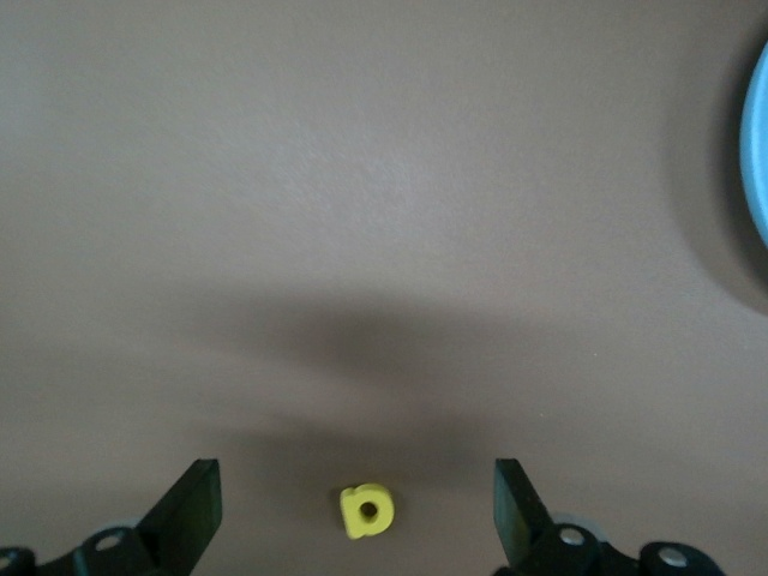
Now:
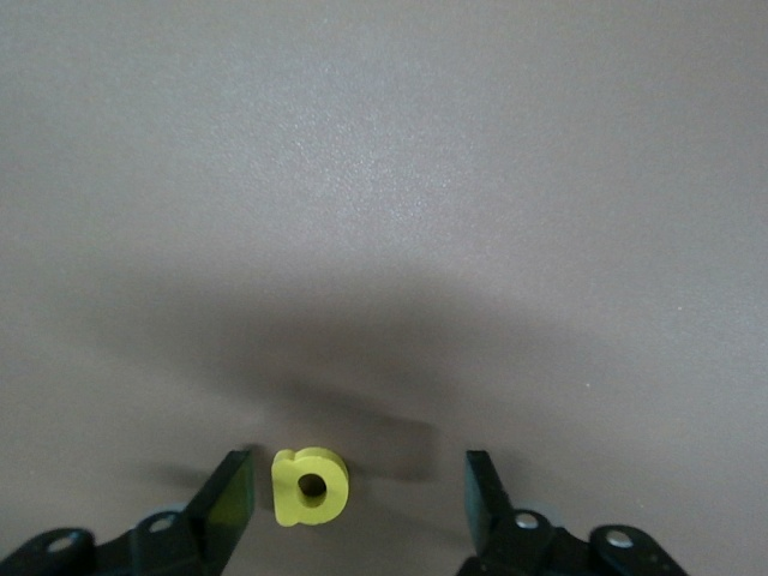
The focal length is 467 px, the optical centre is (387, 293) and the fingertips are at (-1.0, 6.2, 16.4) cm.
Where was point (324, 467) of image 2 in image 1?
[375, 495]
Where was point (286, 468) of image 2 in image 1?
[350, 501]
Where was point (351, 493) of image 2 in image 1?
[396, 508]
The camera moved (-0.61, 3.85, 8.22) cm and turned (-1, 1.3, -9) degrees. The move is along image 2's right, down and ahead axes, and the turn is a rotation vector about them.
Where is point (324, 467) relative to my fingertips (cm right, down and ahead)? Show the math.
Same point in image 1: (375, 495)
Lens distortion: small, but the shift is too small to rely on once the turn is undone
Estimated depth ≈ 15.9 cm
Right of the camera = (x − centre x) × depth / focal length = (324 − 387) × 15.9 / 467 = -2.1 cm
Down from the camera = (y − centre y) × depth / focal length = (467 − 293) × 15.9 / 467 = 5.9 cm
From the fingertips = (right, down, depth) − fingertips = (-2.1, 5.9, 15.9) − (-1.0, 6.2, 16.4) = (-1.1, -0.3, -0.5) cm
Between the fingers? yes
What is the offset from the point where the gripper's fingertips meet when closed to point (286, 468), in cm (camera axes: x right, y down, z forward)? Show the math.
Same point in image 1: (350, 501)
Lens distortion: small
Without the rotation = (350, 501) rotated by (1, -1.3, 9) degrees = (308, 483)
Disparity in x = 308 − 286 = 22 px
Pixels from centre = 308 − 387 = -79 px
Depth = (focal length × move right − pixels from centre × move ahead) / disparity = (467 × (-0.61) − (-79) × 8.22) / 22 = (-284.87 − (-649.38)) / 22 = 364.51 / 22 = 16.6 cm
Right of the camera = (x − centre x) × depth / focal length = (286 − 387) × 16.6 / 467 = -3.6 cm
Down from the camera = (y − centre y) × depth / focal length = (468 − 293) × 16.6 / 467 = 6.2 cm
From the fingertips = (right, down, depth) − fingertips = (-3.6, 6.2, 16.6) − (-1.0, 6.2, 16.4) = (-2.6, 0.0, 0.2) cm
Between the fingers? maybe
